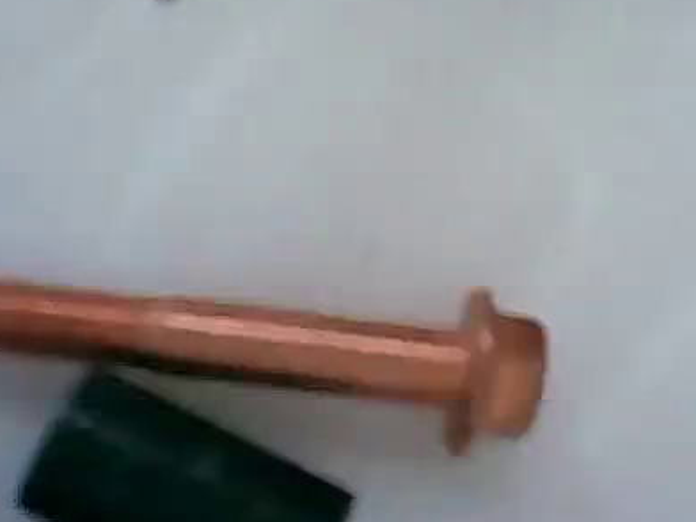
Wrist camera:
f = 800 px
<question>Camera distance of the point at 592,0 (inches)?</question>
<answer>8.5</answer>
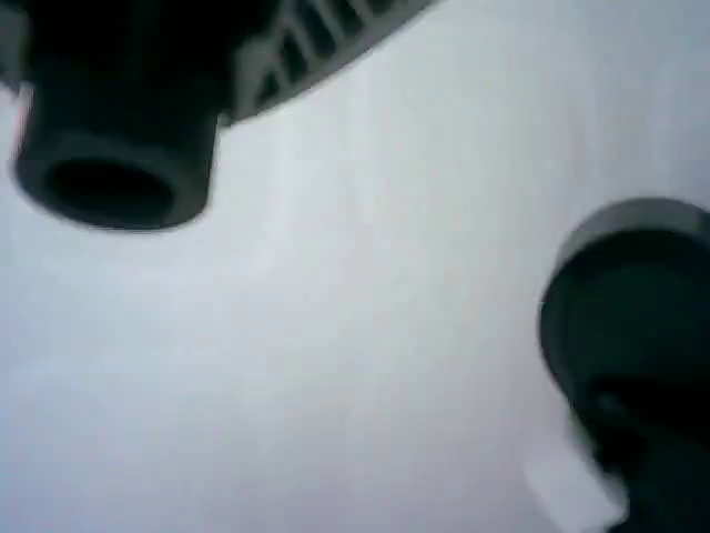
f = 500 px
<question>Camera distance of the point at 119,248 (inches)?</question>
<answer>9.1</answer>
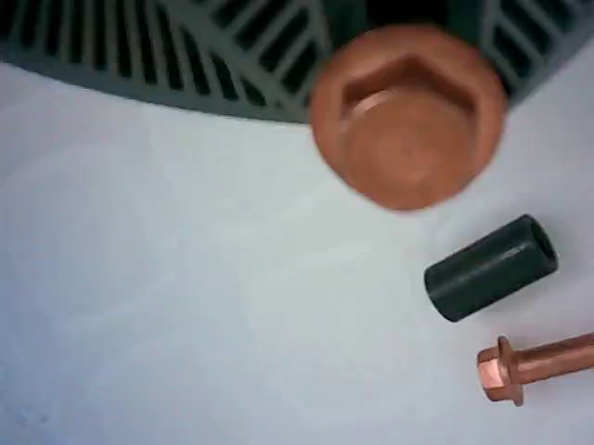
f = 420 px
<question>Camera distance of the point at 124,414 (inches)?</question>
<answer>8.7</answer>
